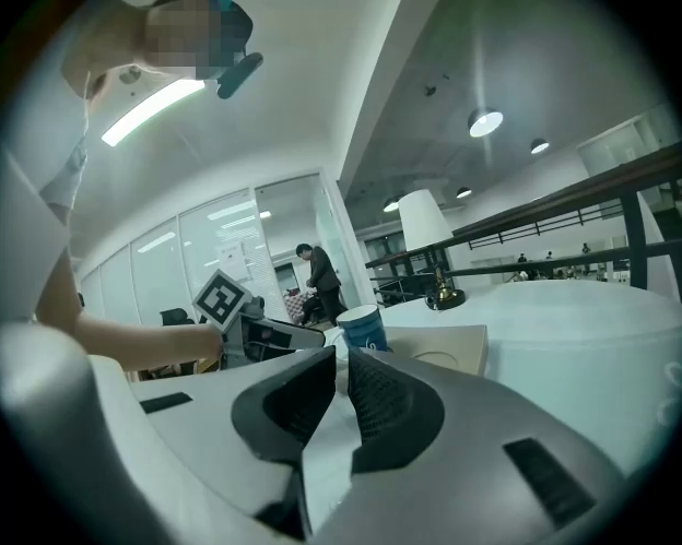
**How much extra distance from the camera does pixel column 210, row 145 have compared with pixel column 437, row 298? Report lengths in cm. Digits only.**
108

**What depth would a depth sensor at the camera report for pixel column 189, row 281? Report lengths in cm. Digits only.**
158

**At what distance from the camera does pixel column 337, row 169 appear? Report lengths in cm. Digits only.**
188

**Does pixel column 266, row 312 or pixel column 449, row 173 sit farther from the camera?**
pixel column 449, row 173

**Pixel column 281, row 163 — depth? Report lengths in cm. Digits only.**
182

